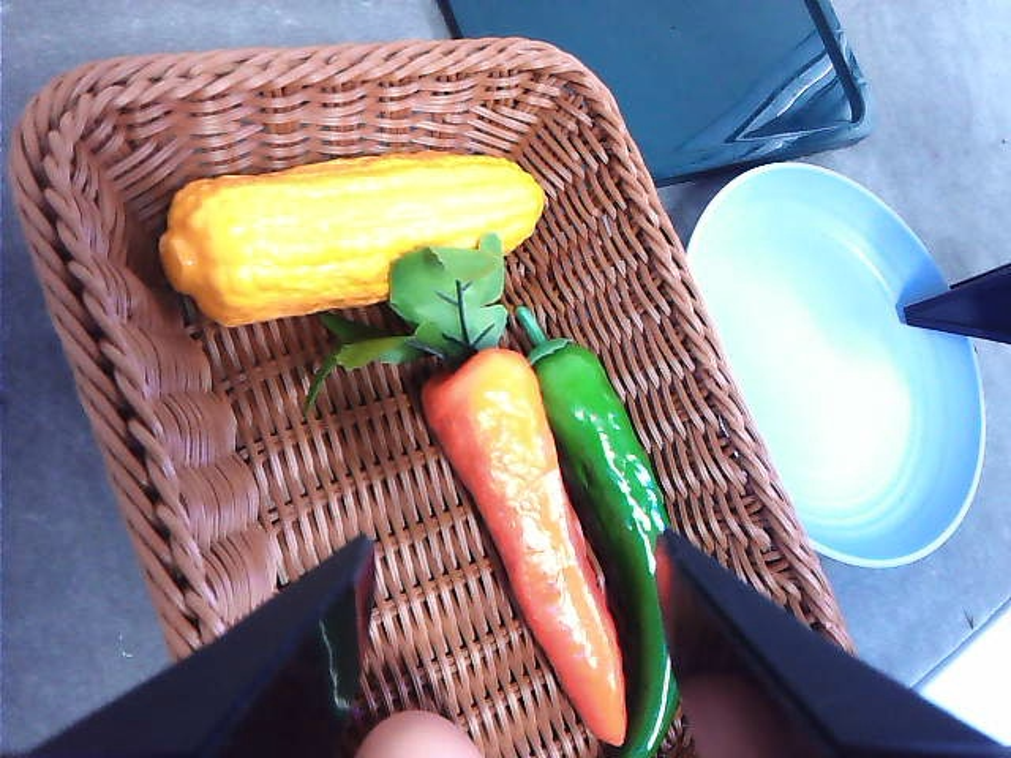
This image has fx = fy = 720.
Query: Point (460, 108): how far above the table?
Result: about 4.7 centimetres
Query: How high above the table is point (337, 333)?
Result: about 1.9 centimetres
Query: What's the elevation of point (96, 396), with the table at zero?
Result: about 6.3 centimetres
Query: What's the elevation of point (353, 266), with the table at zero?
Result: about 5.3 centimetres
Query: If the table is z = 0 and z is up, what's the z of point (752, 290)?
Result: about 0.0 centimetres
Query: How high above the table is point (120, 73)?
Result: about 6.3 centimetres
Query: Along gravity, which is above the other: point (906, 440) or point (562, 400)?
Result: point (562, 400)
